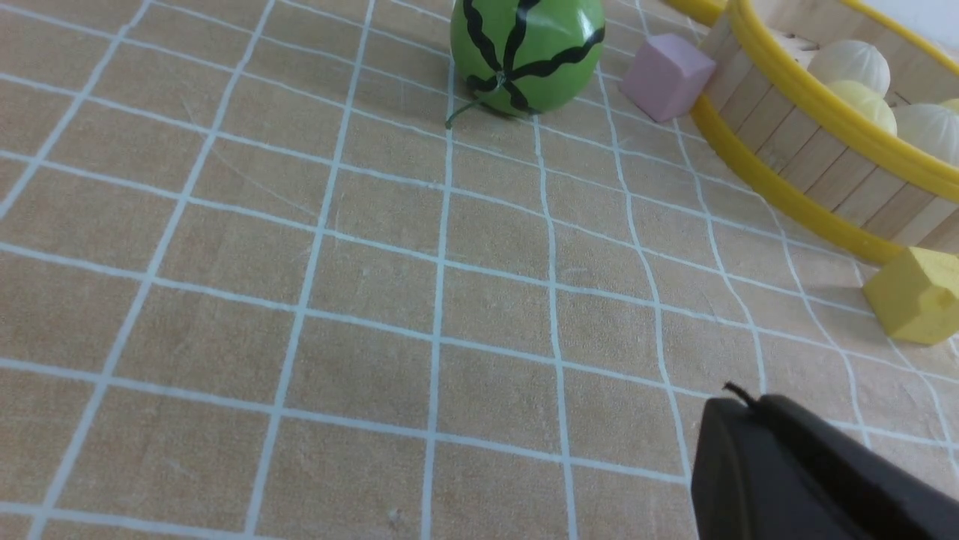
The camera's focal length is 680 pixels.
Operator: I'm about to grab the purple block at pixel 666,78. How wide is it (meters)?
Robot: Maybe 0.05 m.
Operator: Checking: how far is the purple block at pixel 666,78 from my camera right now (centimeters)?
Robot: 39 cm.
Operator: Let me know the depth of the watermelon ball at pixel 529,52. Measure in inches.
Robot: Roughly 12 in.
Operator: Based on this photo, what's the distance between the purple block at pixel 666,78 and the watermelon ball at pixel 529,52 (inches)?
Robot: 5 in or so.
